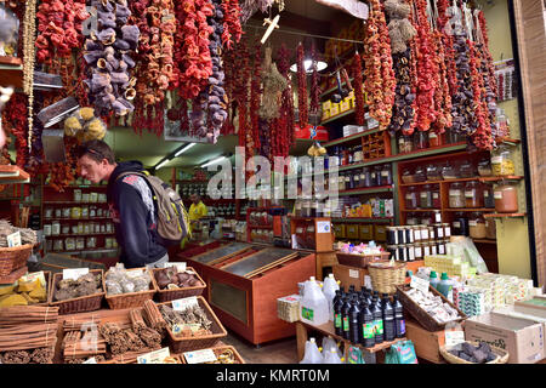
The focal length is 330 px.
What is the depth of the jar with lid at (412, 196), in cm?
533.0
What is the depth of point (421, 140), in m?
5.020
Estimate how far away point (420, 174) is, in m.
5.117
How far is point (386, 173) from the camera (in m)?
5.664
